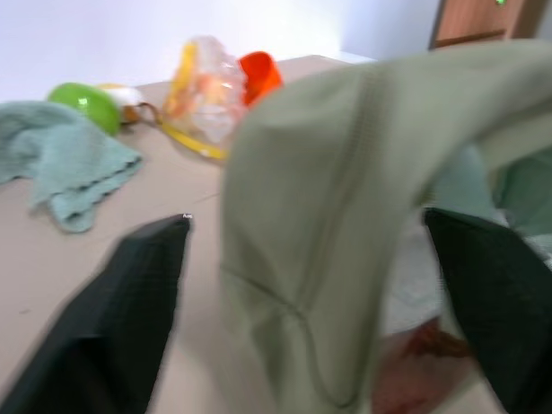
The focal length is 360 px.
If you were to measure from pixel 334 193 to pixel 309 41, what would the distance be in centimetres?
80.2

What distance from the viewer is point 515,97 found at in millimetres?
99

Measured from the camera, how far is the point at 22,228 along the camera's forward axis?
286 millimetres

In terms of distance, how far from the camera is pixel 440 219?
0.300 feet

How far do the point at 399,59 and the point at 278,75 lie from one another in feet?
1.124

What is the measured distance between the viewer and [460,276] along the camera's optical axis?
3.28 inches

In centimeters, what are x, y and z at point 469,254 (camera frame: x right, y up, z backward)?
(4.4, -1.1, -8.0)

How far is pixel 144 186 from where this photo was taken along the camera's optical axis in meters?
0.345

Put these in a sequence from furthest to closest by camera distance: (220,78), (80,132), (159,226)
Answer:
1. (220,78)
2. (80,132)
3. (159,226)

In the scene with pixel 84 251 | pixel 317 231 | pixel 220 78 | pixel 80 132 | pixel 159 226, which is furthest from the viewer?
pixel 220 78

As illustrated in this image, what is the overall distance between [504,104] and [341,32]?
0.864 meters

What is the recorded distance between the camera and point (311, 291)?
118 millimetres

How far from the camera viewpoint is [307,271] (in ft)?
0.387

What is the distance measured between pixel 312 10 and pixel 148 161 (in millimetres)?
594

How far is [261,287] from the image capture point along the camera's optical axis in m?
0.136

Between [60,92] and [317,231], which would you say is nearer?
[317,231]

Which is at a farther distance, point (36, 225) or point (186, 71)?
point (186, 71)

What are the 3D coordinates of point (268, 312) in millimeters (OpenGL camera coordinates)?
(-3, -40, -137)

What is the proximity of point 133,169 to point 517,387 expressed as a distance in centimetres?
36.4

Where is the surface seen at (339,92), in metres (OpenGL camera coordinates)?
(0.019, 0.034, -0.106)

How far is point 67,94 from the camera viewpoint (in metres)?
0.373

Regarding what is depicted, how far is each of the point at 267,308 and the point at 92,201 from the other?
9.40 inches

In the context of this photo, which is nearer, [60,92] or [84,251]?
[84,251]
